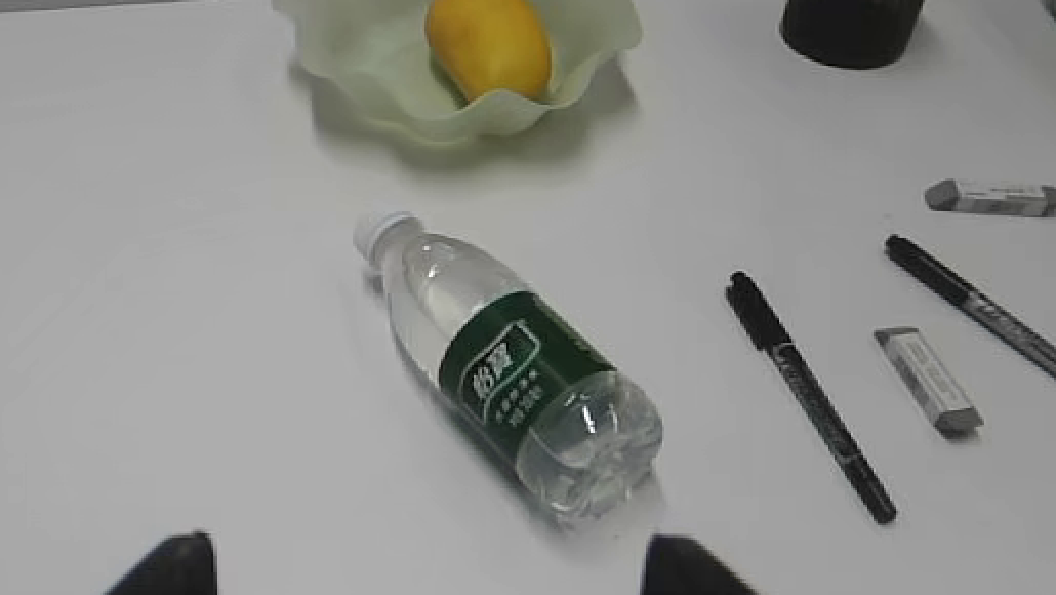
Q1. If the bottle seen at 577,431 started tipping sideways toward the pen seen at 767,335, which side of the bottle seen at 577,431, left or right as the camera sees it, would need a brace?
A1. right

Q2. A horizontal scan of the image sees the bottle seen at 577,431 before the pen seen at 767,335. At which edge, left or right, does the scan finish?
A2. right

